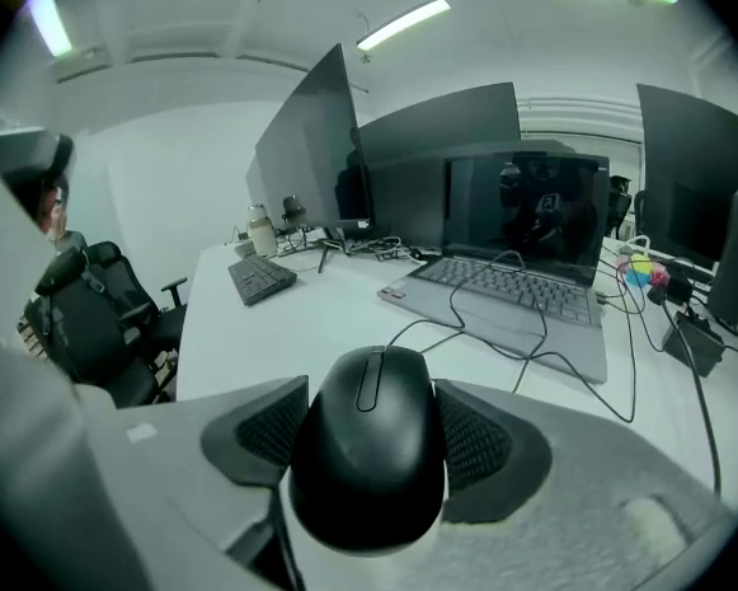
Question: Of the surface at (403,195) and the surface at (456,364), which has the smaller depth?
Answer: The surface at (456,364)

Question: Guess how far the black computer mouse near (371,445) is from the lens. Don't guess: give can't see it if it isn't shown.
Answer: 6.2 centimeters

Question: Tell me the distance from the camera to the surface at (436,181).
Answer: 37.7 centimeters

